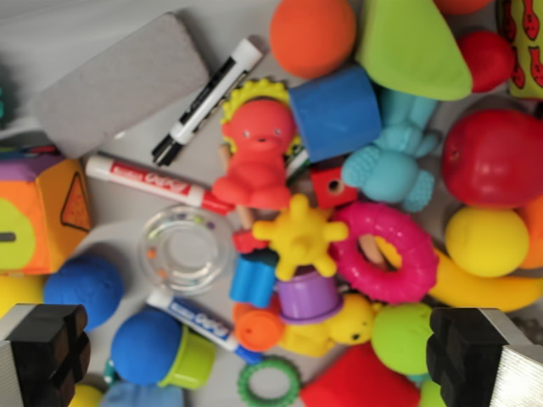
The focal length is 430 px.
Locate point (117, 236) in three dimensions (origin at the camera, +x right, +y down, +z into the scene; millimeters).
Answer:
(-144, 28, 386)

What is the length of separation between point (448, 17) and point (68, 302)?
0.373 m

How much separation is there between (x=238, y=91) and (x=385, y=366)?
28.3 centimetres

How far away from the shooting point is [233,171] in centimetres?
32.5

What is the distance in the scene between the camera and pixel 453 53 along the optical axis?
0.873 feet

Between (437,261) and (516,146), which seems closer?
(516,146)

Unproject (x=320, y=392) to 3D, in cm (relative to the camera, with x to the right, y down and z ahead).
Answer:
(4.0, 17.7, 40.6)

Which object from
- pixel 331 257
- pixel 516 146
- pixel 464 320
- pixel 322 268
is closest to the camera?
pixel 464 320

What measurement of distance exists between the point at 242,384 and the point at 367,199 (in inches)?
9.04

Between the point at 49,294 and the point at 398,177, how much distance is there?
0.294m

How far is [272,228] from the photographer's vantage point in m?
0.346

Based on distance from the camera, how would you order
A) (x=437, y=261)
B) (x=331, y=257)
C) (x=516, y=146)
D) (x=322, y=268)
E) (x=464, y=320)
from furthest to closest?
(x=331, y=257), (x=322, y=268), (x=437, y=261), (x=516, y=146), (x=464, y=320)

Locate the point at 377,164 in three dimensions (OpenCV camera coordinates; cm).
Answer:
(7.6, -3.0, 32.7)

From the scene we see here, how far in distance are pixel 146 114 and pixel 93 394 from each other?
29.6cm

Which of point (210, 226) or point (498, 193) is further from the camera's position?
point (210, 226)

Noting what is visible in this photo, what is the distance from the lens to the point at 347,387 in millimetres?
398

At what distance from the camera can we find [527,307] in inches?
16.45

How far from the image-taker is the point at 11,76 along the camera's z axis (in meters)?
0.336

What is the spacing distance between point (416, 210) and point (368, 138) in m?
0.086

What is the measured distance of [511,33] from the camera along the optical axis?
32.3 centimetres

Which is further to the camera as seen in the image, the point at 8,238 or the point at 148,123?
the point at 148,123

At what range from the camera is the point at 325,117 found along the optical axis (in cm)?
28.5

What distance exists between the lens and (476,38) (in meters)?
0.307
